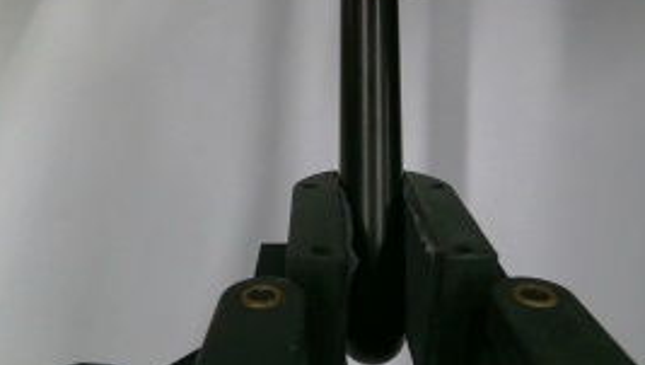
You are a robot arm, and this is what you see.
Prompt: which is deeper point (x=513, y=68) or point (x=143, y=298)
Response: point (x=513, y=68)

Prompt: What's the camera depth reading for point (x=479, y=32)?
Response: 0.20 m

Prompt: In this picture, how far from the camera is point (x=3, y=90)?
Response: 0.18 m

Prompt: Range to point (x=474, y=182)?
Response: 0.17 m

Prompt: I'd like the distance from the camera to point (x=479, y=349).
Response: 0.08 m

